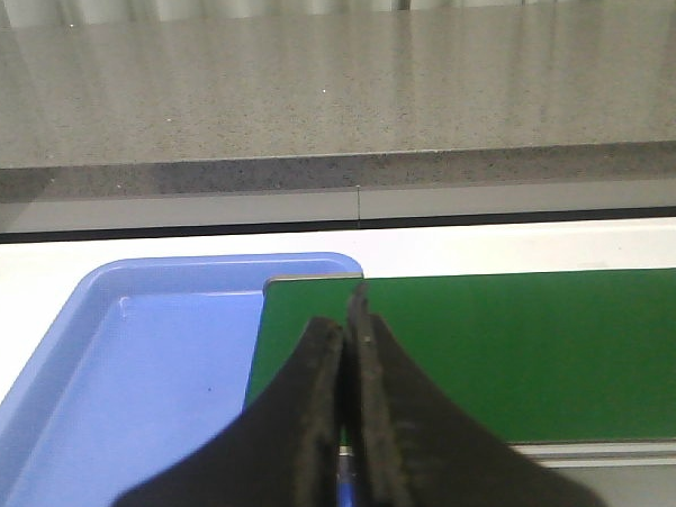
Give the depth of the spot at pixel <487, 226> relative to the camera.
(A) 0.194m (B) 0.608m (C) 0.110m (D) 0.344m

B

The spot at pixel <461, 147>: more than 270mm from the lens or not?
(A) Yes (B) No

A

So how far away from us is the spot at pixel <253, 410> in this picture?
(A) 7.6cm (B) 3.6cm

A

